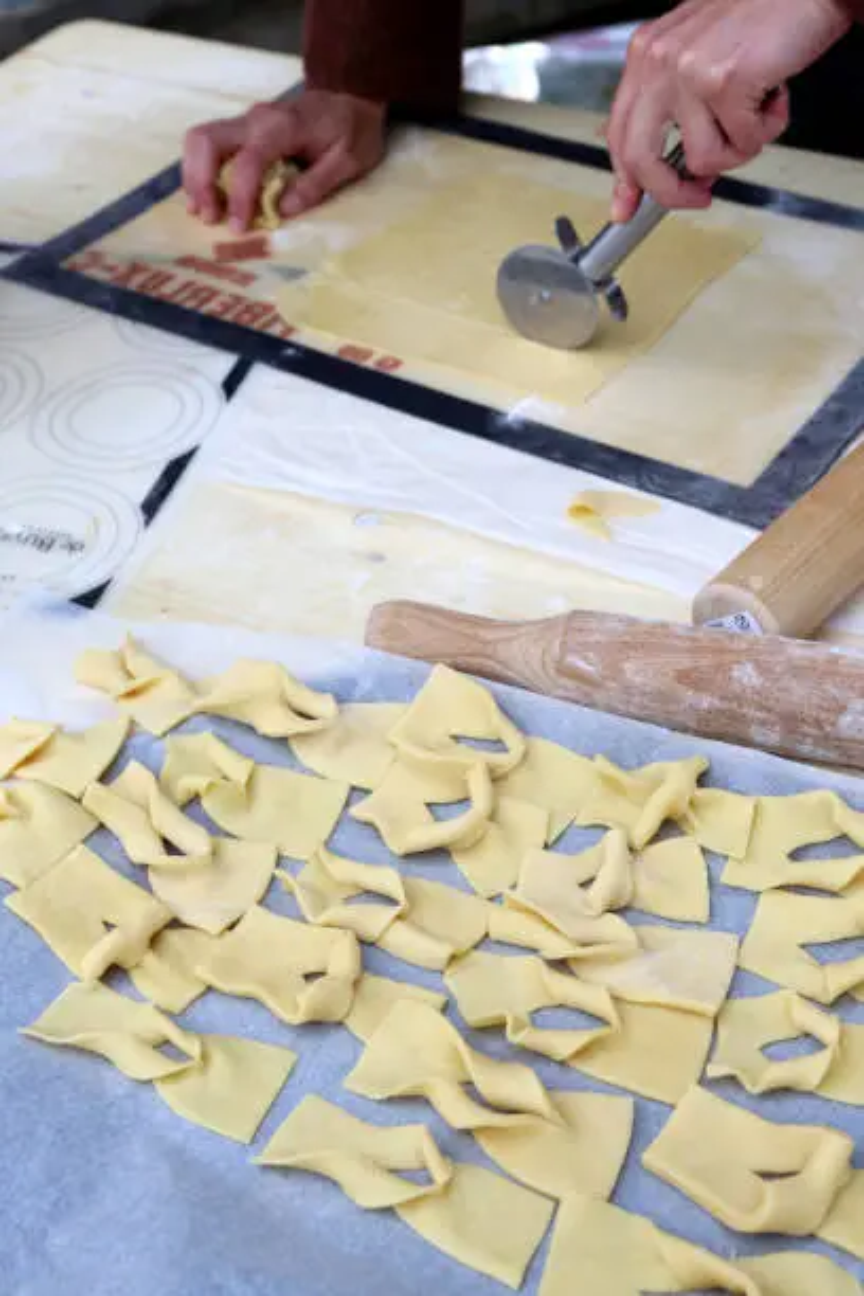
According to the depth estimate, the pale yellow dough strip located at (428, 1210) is 769 millimeters from the camera.
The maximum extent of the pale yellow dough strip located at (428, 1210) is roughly 99 millimeters.
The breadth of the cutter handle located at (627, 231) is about 18 millimeters.
